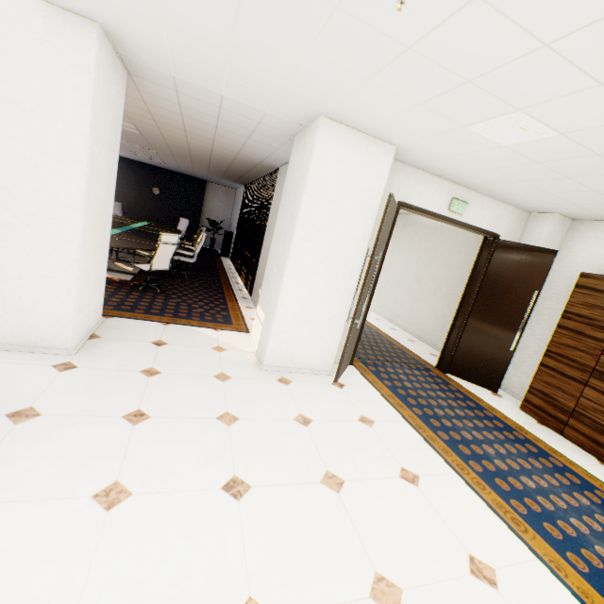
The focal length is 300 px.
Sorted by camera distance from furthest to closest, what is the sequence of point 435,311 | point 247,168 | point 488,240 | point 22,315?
point 247,168, point 435,311, point 488,240, point 22,315

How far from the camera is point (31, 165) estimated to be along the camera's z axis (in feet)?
8.59

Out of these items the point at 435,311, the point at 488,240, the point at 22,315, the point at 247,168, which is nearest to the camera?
the point at 22,315

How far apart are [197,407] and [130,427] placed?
0.58 metres

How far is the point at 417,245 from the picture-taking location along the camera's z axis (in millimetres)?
7992

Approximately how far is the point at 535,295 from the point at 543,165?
2438mm

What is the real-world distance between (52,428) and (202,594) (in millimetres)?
1585

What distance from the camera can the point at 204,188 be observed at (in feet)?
46.0

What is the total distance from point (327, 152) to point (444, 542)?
3.61 meters

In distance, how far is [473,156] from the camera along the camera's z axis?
3.26 meters

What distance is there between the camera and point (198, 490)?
200cm

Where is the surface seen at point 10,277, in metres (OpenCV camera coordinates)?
(-2.70, -0.22, 2.80)

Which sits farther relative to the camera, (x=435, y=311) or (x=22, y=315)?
(x=435, y=311)

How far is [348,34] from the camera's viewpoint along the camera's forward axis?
1.86 m

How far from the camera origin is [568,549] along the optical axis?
226 cm

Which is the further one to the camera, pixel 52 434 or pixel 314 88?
pixel 314 88

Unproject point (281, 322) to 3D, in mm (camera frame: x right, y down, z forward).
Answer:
(-252, 252, 3758)

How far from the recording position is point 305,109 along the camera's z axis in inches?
124

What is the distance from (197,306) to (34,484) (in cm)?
403

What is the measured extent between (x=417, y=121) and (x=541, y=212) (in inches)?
136

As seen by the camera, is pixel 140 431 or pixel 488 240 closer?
pixel 140 431

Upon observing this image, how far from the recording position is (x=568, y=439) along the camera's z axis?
4035 millimetres

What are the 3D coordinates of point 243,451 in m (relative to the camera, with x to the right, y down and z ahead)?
(-0.47, 1.20, 2.43)
